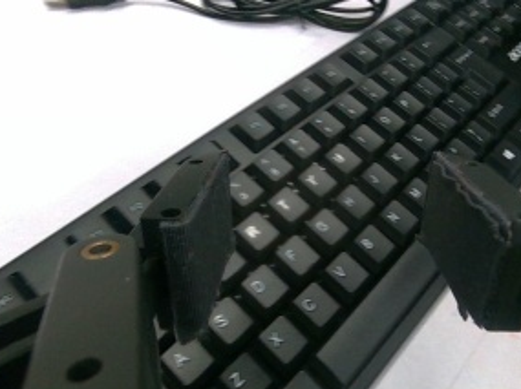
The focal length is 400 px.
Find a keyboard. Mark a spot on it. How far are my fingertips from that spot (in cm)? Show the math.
Where the fingertips would meet: at (319, 201), depth ≈ 10.8 cm
Keyboard: at (461, 79), depth ≈ 23.5 cm
Forward = object depth - fingertip depth = 23.5 - 10.8 = 12.7 cm
Right of the fingertips ≈ 9.0 cm
Down from the fingertips ≈ -7.9 cm
Distance = √(forward² + right² + down²) = √(12.7² + 9.0² + (-7.9)²) = 17.5 cm
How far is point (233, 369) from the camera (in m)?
0.138
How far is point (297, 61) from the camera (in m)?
0.250
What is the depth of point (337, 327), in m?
0.155
